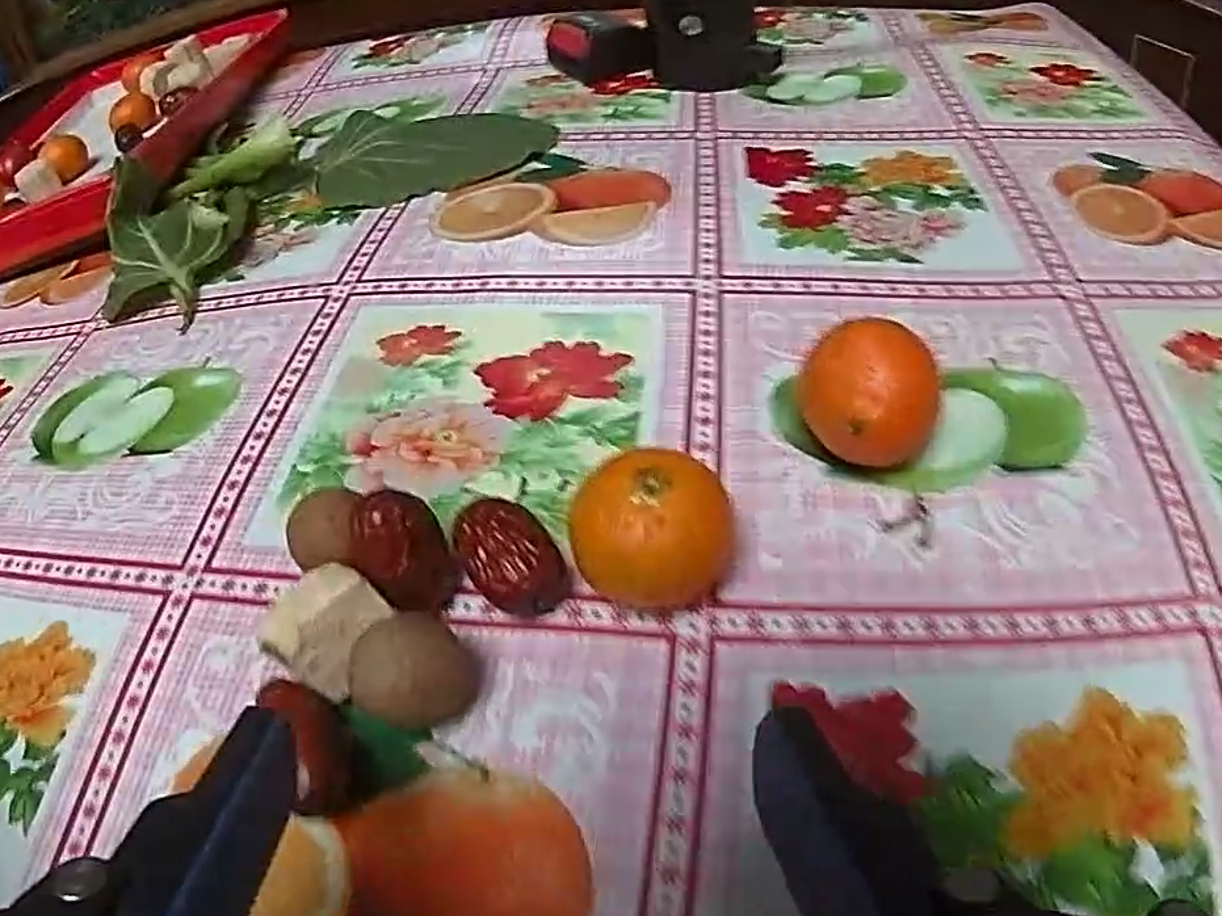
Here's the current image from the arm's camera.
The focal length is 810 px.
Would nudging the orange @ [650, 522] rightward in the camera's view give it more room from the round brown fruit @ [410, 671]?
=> yes
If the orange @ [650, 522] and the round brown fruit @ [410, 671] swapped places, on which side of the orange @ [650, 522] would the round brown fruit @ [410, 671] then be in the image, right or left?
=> right
